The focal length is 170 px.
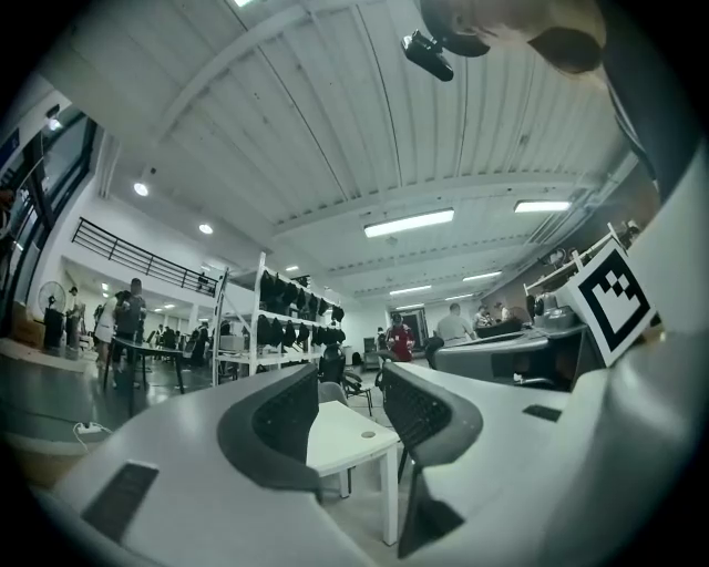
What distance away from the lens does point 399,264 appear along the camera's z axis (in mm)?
3811

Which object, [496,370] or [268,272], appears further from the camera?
[268,272]

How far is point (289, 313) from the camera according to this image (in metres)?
2.007

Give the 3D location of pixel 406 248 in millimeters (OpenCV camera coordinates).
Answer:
(1107, -742, 3464)

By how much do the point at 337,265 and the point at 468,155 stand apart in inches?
128.47

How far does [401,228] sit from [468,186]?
1.043m

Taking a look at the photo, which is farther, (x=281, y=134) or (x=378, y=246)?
(x=378, y=246)

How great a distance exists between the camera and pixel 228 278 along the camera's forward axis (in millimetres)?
1628

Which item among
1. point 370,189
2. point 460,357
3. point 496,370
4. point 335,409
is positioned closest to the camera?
point 496,370

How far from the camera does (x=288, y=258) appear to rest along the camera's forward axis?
9.775 ft

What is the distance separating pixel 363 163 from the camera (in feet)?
5.312

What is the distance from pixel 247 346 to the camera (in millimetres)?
2804

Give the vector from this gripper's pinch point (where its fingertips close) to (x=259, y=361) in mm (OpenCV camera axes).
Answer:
(-801, 607, 1110)

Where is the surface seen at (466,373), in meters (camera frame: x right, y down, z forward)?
(0.094, 0.076, 0.114)

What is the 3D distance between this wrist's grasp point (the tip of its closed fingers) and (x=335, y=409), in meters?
1.045

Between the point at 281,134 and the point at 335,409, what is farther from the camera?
the point at 281,134

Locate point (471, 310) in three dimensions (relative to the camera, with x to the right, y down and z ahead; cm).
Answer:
(423.6, 100.2, 531.0)

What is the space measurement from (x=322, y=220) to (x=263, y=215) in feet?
3.052

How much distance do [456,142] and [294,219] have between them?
2315 millimetres

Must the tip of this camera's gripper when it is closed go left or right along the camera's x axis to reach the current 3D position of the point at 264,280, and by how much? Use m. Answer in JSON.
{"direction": "left", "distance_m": 0.831}

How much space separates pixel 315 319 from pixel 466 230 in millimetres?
3290

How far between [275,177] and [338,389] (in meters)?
2.370

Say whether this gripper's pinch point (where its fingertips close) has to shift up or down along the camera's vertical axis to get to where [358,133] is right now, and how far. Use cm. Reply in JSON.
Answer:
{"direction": "up", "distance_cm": 149.3}

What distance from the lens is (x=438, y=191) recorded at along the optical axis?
5.956ft

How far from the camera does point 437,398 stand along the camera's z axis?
0.204 ft

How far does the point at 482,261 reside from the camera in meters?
4.152

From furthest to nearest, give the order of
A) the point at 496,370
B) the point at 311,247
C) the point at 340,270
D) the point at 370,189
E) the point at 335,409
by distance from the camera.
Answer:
1. the point at 340,270
2. the point at 311,247
3. the point at 370,189
4. the point at 335,409
5. the point at 496,370
